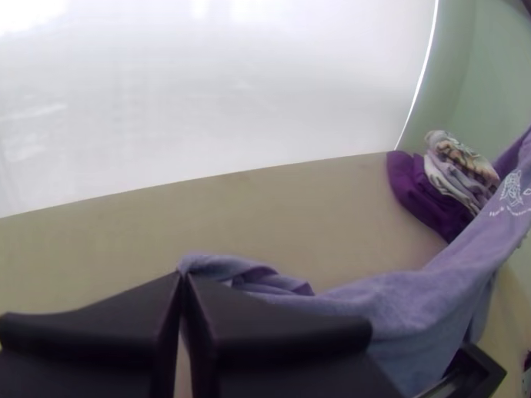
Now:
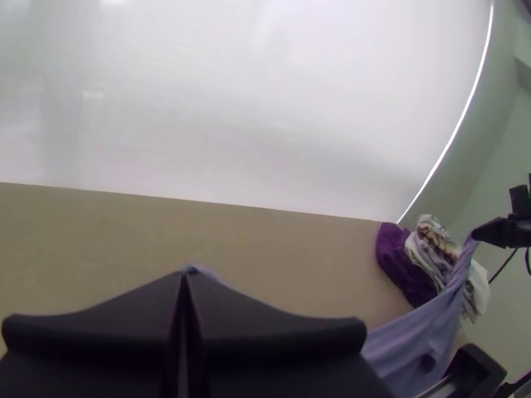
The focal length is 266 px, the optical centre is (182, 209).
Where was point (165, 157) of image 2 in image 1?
[86, 144]
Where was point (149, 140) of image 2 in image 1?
[58, 129]
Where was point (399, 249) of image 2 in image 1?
[422, 180]
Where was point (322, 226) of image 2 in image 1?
[319, 174]
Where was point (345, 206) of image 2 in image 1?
[336, 143]
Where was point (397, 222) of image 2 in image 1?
[398, 148]
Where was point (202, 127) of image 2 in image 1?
[121, 88]
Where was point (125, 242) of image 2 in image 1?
[34, 283]
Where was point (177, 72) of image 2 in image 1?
[63, 29]
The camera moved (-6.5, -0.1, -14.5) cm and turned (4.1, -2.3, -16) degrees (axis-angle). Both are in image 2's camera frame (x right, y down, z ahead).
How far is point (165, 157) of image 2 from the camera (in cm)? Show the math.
Same point in image 1: (86, 144)
Lens distortion: too large to triangulate
Depth ≈ 53.2 cm
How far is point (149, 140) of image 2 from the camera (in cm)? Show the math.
Same point in image 1: (58, 129)
Lens distortion: too large to triangulate
Depth ≈ 50.1 cm
